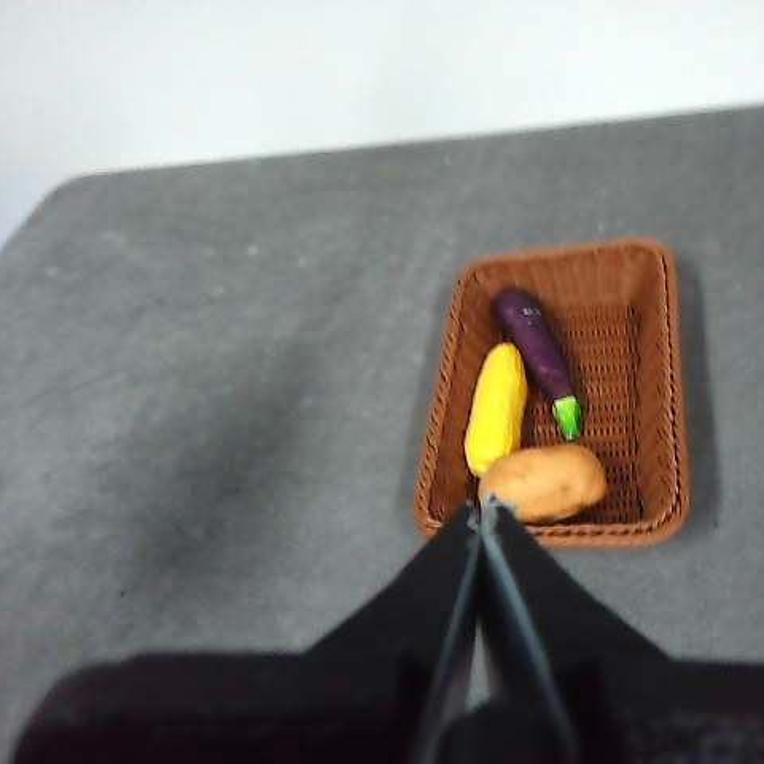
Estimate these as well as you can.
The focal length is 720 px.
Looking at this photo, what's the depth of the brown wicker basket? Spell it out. Twenty-five inches
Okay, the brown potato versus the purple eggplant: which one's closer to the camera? The brown potato
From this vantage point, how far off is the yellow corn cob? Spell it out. Twenty-two inches
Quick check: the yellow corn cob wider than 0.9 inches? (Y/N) Y
